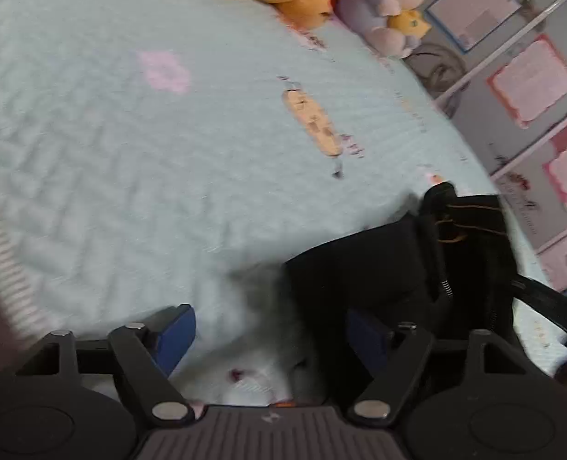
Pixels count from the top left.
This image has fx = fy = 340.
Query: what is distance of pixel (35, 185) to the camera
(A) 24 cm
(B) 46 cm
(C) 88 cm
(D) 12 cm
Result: D
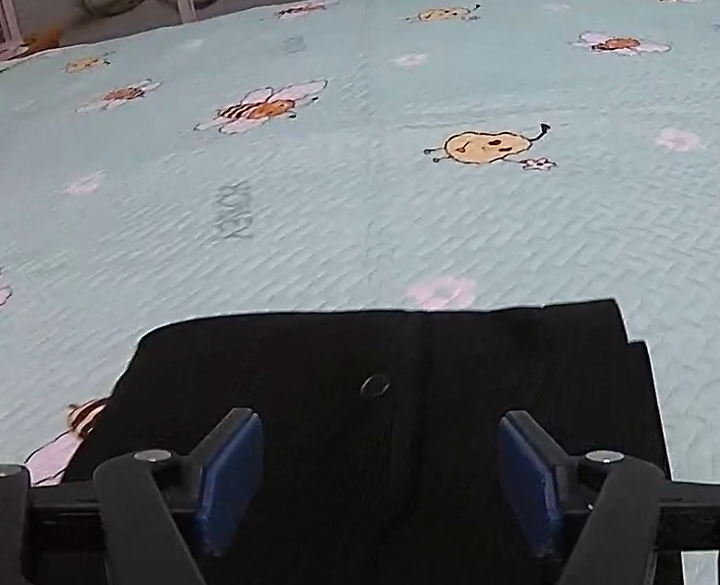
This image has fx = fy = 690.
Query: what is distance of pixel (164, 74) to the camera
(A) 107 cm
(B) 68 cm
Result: A
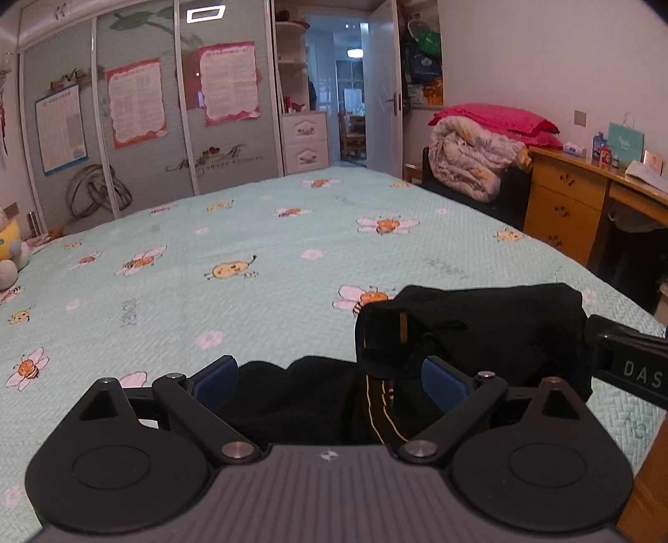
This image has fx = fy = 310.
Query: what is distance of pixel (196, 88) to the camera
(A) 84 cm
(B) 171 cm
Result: B
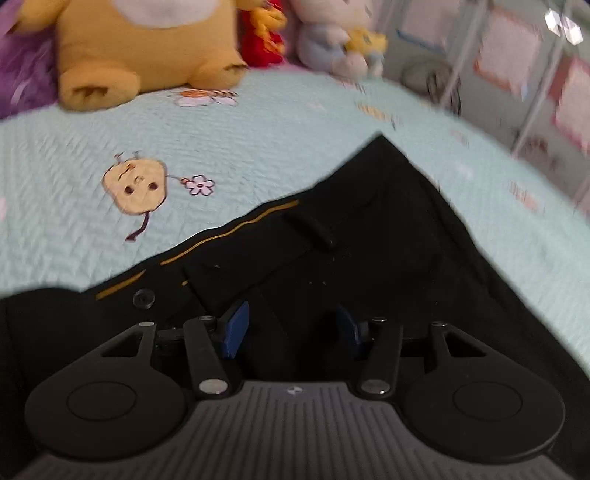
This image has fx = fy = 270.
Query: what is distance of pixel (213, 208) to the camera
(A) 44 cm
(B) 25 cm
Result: B
